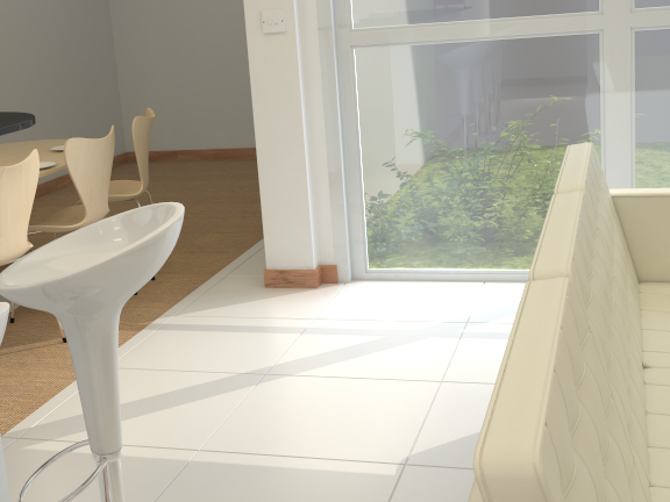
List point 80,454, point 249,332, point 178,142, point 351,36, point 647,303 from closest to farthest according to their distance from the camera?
point 647,303
point 80,454
point 249,332
point 351,36
point 178,142

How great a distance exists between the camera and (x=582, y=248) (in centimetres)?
222

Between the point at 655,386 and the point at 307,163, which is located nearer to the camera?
the point at 655,386

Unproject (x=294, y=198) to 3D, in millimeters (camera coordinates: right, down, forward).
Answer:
(-202, -266, 5153)

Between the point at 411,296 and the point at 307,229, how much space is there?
2.07ft

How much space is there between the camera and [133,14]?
959 centimetres

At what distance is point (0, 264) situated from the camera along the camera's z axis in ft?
14.1

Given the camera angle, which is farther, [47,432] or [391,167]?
[391,167]

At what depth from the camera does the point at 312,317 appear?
4.77 m

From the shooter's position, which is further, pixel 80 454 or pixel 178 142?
pixel 178 142

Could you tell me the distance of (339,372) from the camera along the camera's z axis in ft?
13.4

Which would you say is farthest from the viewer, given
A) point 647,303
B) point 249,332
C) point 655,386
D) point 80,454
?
point 249,332

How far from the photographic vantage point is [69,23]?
8904 millimetres

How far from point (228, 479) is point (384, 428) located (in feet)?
1.96

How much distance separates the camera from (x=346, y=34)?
5.03m

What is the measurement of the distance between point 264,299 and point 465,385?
1.52m

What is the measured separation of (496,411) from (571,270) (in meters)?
0.68

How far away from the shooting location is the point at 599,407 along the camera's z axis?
1748 mm

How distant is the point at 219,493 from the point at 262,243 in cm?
322

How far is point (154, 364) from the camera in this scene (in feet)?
14.1

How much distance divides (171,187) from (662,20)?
4.73 metres

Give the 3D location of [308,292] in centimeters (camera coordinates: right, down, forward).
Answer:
(-13, 21, 518)

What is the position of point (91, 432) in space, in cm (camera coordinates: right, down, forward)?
(-56, 42, 237)
